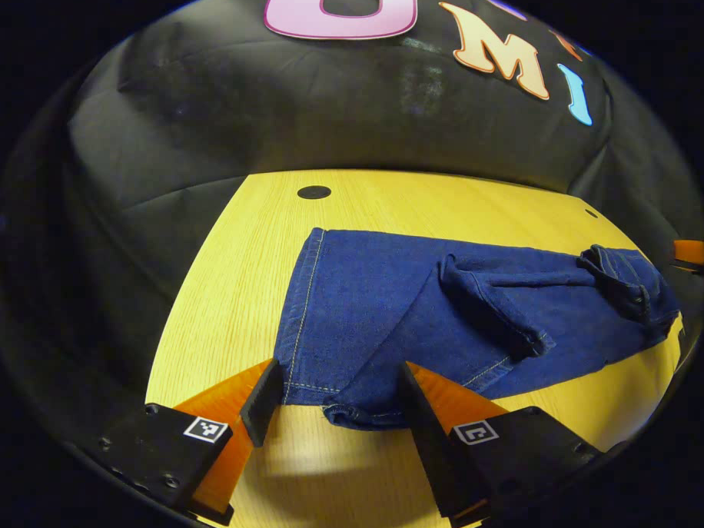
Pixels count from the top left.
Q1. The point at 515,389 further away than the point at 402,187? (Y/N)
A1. N

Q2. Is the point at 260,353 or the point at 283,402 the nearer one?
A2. the point at 283,402

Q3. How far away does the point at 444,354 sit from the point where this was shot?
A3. 15.8 cm

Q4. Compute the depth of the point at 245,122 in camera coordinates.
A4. 35.8 cm

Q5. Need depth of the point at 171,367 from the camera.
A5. 13.5 cm

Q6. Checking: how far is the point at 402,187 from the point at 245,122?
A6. 32.8 cm

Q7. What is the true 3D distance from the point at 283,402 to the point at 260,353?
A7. 4.6 cm

